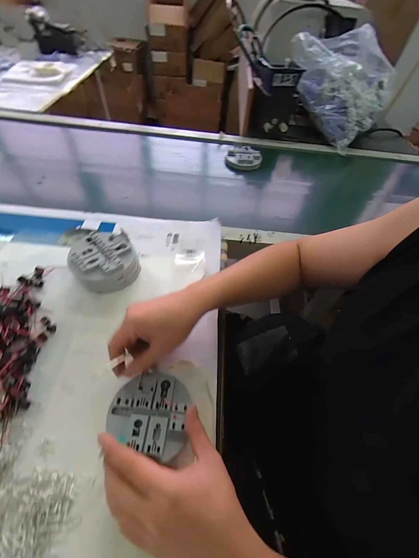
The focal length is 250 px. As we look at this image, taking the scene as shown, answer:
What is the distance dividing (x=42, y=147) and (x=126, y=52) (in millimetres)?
1710

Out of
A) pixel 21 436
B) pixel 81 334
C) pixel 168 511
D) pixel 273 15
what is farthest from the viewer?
pixel 273 15

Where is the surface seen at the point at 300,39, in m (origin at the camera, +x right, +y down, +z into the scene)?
(0.298, -0.782, 0.815)

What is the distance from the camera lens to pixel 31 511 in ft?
0.829

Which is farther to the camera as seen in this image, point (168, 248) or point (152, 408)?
point (168, 248)

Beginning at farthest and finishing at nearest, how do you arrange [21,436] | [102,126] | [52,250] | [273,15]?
1. [273,15]
2. [102,126]
3. [52,250]
4. [21,436]

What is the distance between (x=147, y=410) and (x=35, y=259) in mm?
333

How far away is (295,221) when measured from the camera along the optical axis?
1.174m

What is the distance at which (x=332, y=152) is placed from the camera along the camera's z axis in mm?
815

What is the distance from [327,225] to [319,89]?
0.554 m

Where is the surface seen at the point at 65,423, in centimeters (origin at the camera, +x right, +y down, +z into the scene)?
(-17.7, 17.8, 30.5)

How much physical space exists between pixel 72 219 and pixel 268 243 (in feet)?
1.350

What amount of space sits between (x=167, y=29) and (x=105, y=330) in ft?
8.216

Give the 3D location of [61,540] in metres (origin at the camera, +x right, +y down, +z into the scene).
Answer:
(-0.148, 0.262, 0.247)

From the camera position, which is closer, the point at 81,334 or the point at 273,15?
the point at 81,334

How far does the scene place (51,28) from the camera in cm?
105.2

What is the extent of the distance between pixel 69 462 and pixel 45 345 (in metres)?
0.157

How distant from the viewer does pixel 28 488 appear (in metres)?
0.264

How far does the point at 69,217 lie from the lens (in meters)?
0.523

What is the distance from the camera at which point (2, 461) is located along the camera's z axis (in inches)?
10.75

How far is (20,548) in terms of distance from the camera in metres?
0.239

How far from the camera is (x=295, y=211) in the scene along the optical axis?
1.128m

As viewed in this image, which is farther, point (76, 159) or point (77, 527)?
point (76, 159)
